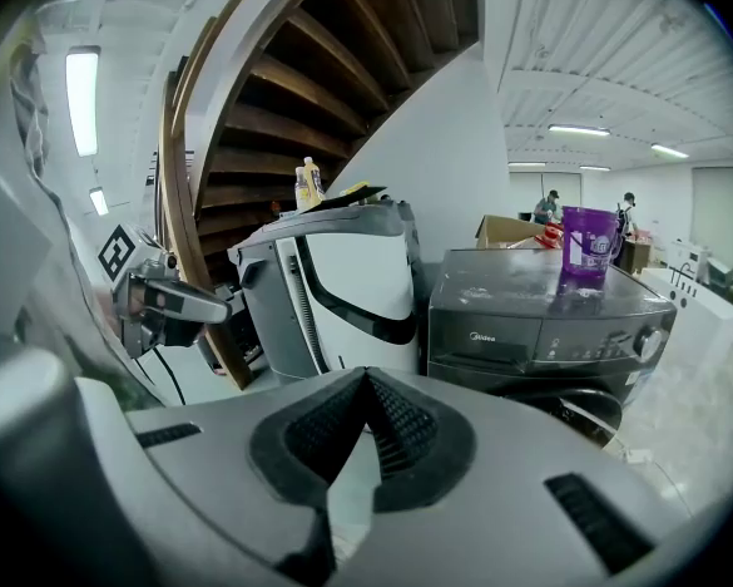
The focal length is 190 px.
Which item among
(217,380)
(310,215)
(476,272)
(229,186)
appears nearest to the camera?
(476,272)

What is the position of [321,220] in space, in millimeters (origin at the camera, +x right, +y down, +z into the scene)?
(-136, -219, 533)

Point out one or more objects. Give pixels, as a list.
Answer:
- purple jug (587, 243)

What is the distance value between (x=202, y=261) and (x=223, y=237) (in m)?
0.45

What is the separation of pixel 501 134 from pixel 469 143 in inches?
12.47

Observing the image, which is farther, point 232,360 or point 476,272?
point 232,360

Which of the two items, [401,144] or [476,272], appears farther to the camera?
[401,144]

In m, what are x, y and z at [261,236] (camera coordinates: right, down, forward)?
(-0.368, -0.195, 0.591)

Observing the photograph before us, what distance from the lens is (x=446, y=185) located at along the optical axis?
1.39 m

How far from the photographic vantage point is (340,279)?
559 mm

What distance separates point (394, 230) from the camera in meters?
0.59

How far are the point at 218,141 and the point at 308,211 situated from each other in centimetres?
68.4

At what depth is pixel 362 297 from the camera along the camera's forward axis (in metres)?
0.58

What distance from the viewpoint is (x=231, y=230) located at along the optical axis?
53.70 inches

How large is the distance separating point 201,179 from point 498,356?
4.706 ft

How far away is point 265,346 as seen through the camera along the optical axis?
2.591 feet

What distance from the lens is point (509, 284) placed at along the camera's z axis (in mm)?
379

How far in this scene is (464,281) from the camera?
17.17 inches
